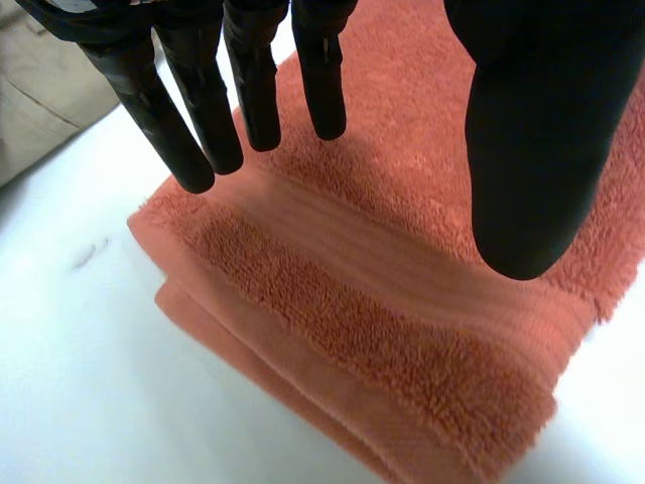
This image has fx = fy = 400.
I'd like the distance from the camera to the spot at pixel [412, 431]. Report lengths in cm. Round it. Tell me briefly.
Estimated at 13 cm.
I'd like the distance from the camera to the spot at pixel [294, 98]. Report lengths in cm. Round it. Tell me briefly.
Estimated at 22 cm.
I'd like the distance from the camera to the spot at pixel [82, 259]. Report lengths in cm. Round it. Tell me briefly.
Estimated at 23 cm.
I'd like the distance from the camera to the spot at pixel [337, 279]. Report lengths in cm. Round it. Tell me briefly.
Estimated at 16 cm.
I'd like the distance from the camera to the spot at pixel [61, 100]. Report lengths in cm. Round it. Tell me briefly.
Estimated at 29 cm.
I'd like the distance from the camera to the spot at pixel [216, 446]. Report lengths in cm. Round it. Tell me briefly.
Estimated at 15 cm.
